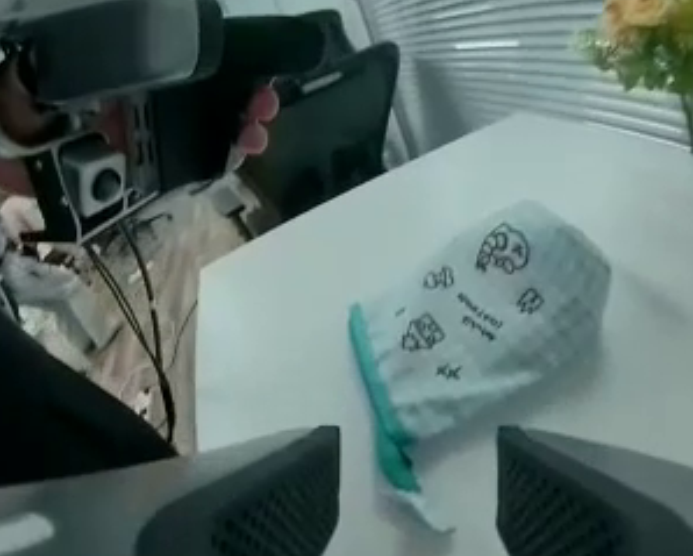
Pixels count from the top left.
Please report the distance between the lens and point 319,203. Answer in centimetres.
105.5 centimetres.
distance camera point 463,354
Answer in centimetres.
21.4 centimetres.
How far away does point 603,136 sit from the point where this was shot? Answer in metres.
0.402 metres.
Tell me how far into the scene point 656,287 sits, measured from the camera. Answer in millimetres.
208 millimetres.
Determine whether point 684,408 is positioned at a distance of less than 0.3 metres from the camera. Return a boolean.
True
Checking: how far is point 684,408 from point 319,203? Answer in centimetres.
100.1 centimetres.
